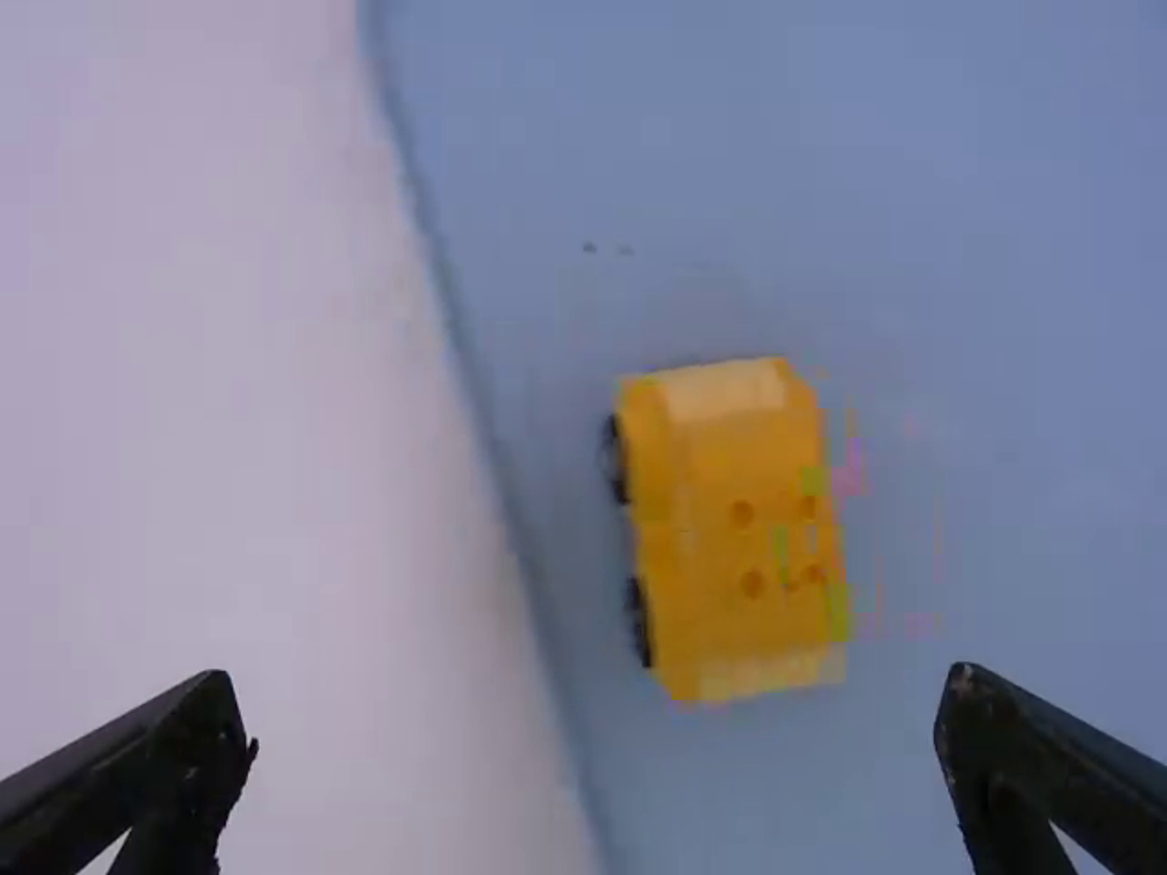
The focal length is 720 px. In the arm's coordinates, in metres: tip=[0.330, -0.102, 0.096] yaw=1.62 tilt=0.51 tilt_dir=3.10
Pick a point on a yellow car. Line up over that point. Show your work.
Yellow car: pixel (715, 447)
Spot straight below the gripper: (571, 578)
Error right in the image ≈ 0.038 m
Error up in the image ≈ 0.039 m
Image right, in the arm's axes = (cos(yaw), sin(yaw)) = (cos(1.62), sin(1.62)) = (-0.049, 0.999)
Image up, in the arm's axes = (-sin(yaw), cos(yaw)) = (-0.999, -0.049)
Move = error right × image right + error up × image up = 0.038 × (-0.049, 0.999) + 0.039 × (-0.999, -0.049) = (-0.041, 0.036) m
Goal = tip + move = (0.330, -0.102) + (-0.041, 0.036) = (0.289, -0.066) m
Length of the move = √((-0.041)² + 0.036²) = 0.055 m
Lined up to begin with (within 0.02 m)? 0.055 ≥ 0.02, so no
